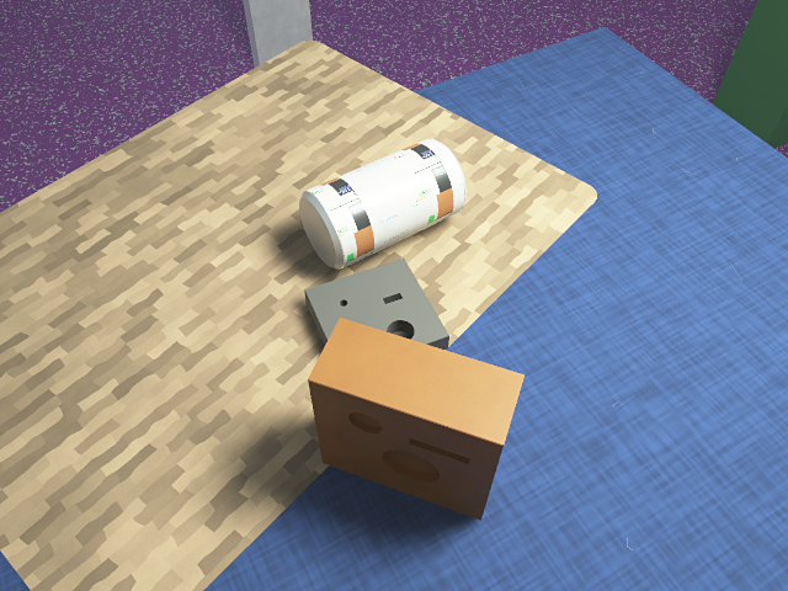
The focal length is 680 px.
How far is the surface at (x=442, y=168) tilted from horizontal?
Approx. 31°
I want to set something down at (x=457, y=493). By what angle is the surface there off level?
Approx. 90°
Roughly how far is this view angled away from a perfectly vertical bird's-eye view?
Approx. 38°
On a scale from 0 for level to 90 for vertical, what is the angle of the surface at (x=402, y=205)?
Approx. 54°
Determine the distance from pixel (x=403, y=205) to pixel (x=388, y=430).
Approx. 8.0 inches
